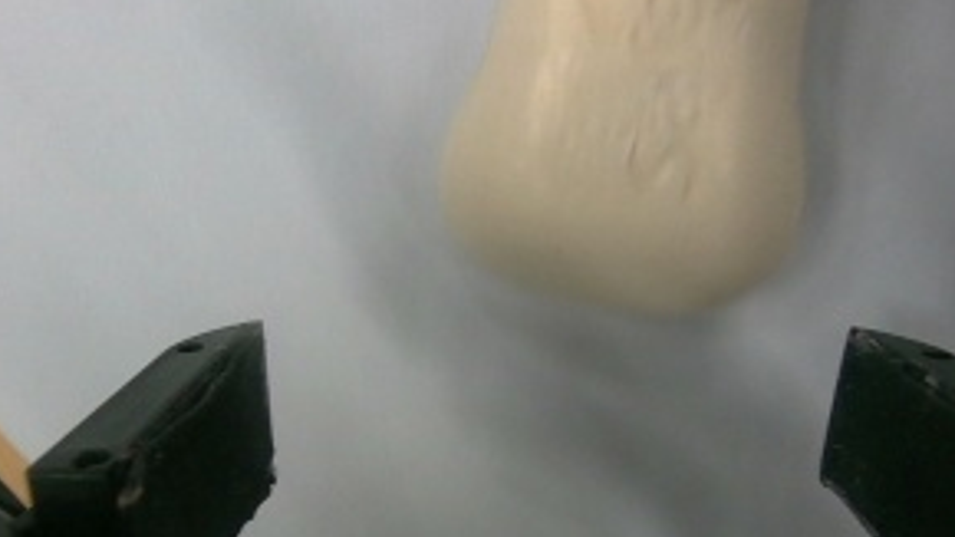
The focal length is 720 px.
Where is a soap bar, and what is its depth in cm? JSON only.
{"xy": [624, 179], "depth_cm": 9.2}
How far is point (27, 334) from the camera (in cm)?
15.1
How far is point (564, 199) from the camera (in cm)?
9.6
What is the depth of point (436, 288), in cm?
13.5
